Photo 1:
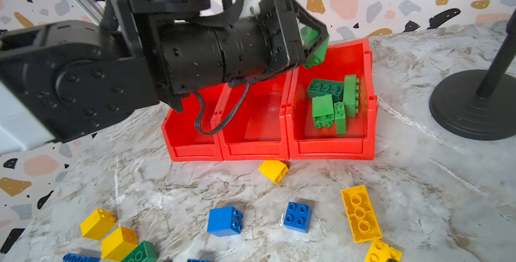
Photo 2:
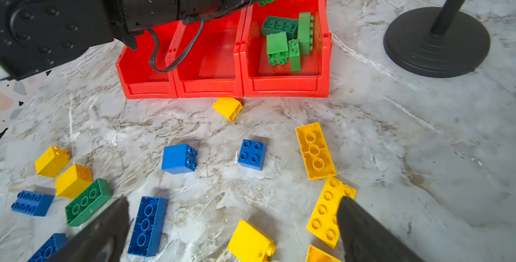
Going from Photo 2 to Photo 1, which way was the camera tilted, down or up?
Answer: Up.
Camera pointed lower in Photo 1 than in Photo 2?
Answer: No.
